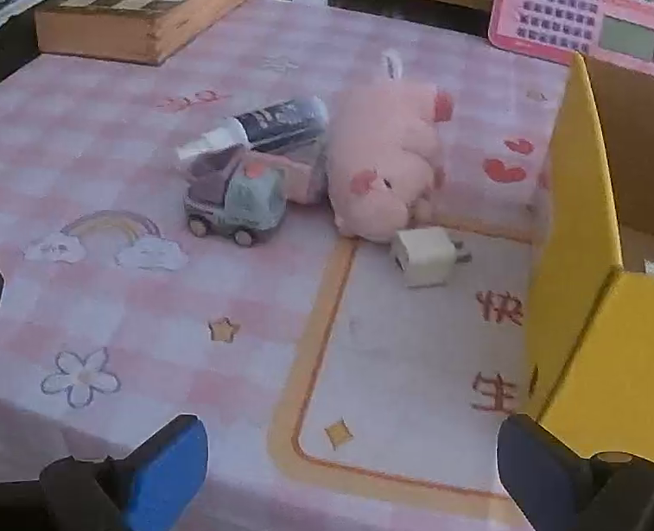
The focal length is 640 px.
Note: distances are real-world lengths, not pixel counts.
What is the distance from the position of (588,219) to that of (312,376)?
0.488 feet

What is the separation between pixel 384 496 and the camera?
26.4 cm

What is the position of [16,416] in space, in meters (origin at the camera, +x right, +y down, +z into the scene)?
(-0.152, 0.073, 0.284)

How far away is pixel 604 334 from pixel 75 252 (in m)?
0.292

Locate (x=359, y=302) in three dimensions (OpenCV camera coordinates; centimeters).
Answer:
(1.8, 2.0, 35.1)

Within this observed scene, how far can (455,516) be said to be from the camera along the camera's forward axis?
0.257m

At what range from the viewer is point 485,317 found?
13.73 inches

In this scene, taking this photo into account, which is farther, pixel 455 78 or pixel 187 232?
pixel 455 78

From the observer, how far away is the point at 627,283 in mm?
206

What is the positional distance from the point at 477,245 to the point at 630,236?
11.9cm

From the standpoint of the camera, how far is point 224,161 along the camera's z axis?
376 millimetres

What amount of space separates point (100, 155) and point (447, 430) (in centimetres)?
31.0

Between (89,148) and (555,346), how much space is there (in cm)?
35.2

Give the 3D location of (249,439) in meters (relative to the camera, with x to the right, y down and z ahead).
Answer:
(-0.035, 0.077, 0.280)

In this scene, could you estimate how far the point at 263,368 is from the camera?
0.313 meters

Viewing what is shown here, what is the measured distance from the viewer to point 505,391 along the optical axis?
31.0 cm

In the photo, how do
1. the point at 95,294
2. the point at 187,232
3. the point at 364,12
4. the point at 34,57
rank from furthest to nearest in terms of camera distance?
the point at 364,12 > the point at 34,57 > the point at 187,232 > the point at 95,294

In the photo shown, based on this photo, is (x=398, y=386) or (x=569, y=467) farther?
(x=398, y=386)

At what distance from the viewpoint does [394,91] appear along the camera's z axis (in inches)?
15.25

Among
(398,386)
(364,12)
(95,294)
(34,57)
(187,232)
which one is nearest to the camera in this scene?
(398,386)

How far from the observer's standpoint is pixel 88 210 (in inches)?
15.58

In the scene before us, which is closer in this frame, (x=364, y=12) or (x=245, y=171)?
(x=245, y=171)

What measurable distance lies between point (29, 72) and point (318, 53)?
281 mm
